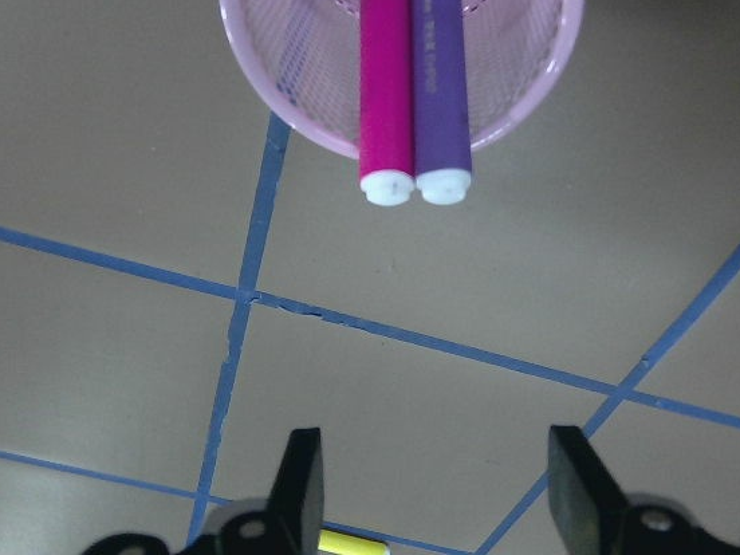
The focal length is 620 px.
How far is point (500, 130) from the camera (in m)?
0.174
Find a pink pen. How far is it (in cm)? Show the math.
Position in the image: (386, 160)
Edge pixels: (361, 58), (410, 58)
Span in pixels = 410 - 361 = 49 px
Actual span ≈ 1.3 cm
Depth = focal length · actual span / span in pixels = 620 · 1.3 / 49 = 16.4 cm
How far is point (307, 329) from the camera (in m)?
0.369
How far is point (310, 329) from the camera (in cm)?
36.9
